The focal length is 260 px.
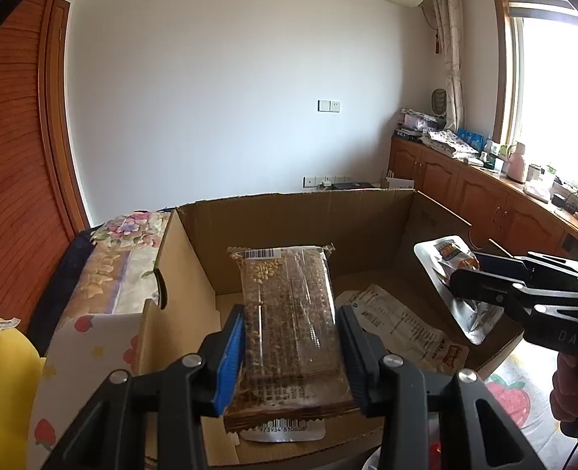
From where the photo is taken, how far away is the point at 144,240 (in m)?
0.839

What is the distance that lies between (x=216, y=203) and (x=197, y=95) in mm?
1587

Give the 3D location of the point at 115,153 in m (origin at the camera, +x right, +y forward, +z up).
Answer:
(-1.245, 1.464, 0.600)

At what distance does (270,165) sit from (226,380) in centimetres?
186.0

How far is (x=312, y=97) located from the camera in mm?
1641

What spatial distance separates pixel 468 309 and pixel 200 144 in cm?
180.3

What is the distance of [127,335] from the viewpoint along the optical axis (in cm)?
23.9

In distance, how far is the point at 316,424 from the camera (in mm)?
169

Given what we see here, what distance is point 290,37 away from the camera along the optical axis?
1.368 metres

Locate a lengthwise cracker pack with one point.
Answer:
(288, 302)

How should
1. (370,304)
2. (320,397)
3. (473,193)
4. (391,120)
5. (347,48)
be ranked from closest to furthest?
(320,397)
(370,304)
(473,193)
(347,48)
(391,120)

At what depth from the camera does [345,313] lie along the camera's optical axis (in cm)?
10.3

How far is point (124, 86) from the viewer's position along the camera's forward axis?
48.86 inches

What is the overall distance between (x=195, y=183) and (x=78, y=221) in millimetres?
970

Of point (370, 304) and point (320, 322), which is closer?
point (320, 322)

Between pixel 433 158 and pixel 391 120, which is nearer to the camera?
pixel 433 158

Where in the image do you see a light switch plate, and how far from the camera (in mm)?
[328, 105], 1695 mm

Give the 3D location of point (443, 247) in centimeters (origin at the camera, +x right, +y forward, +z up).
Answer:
(11.6, 16.6, -0.8)

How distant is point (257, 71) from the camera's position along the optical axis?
4.792ft

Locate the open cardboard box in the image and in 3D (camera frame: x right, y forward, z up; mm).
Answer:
(296, 218), at (8, 286, 18)

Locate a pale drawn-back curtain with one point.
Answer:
(445, 40)
